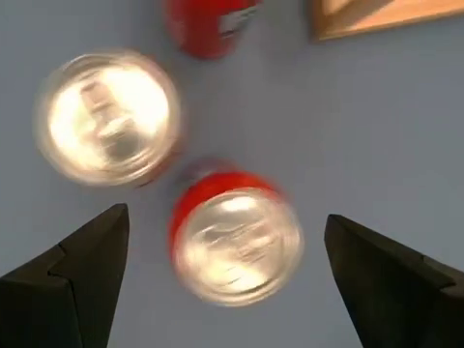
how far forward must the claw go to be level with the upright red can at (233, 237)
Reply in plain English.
In the gripper's forward direction, the gap from the tips to the upright red can at (233, 237) measures 29mm.
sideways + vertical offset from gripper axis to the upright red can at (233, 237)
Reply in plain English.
Aligning the claw with the upright red can at (233, 237) in the end effector's frame takes 1mm right and 22mm down.
